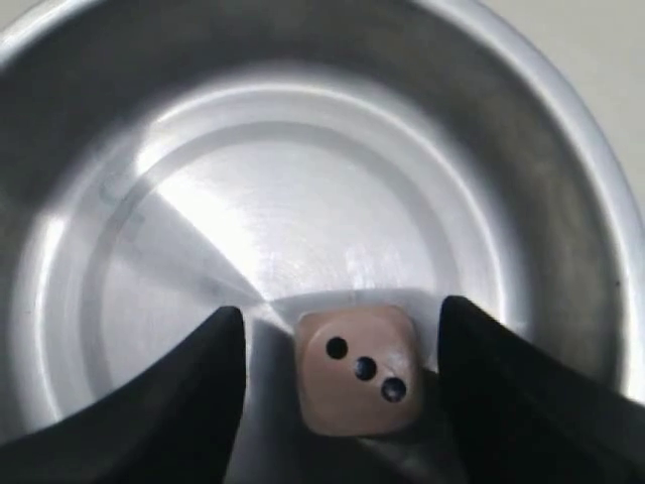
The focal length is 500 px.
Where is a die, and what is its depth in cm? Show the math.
Location: (357, 355)
Edges: (353, 308), (364, 436)
Apparent size = sqrt((364 - 353)**2 + (436 - 308)**2) = 128 px
Actual size ~ 2.9 cm
Distance = focal length * actual size / apparent size = 500 * 2.9 / 128 = 11.3 cm
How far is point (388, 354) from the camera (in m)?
0.118
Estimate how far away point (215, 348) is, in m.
0.094
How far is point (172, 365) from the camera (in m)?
0.087
